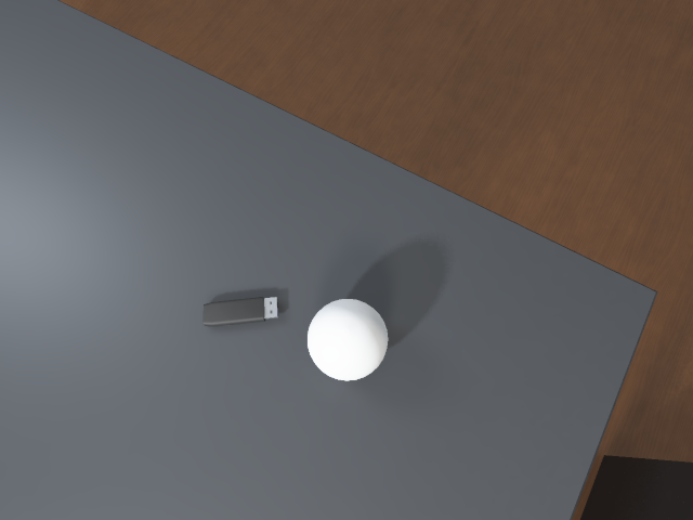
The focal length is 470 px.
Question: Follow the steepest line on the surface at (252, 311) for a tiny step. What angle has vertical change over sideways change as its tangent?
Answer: 0°

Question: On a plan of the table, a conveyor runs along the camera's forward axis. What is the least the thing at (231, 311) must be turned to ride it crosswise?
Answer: 6°

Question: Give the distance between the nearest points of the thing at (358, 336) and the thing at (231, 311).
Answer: 3.0 cm

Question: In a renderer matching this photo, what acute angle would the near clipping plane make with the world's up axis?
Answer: 70°

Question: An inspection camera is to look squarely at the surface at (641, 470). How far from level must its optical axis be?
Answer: 0°

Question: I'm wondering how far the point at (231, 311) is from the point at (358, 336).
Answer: 9.9 cm

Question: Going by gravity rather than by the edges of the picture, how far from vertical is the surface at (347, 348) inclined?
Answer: 67°

